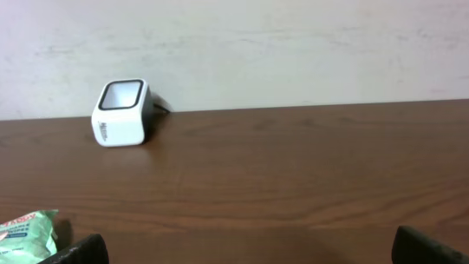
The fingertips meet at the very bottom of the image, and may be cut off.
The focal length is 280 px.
The left/right displacement of the pale green packet relative to the tool tip is 23.2 centimeters left.
